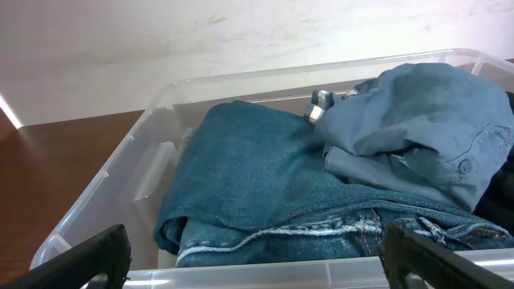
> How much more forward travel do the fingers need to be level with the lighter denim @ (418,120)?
0.121 m in the pointing direction.
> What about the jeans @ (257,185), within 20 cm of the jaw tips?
yes
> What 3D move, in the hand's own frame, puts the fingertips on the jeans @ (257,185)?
It's 0.001 m left, 0.054 m down and 0.113 m forward.
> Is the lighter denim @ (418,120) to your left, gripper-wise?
no
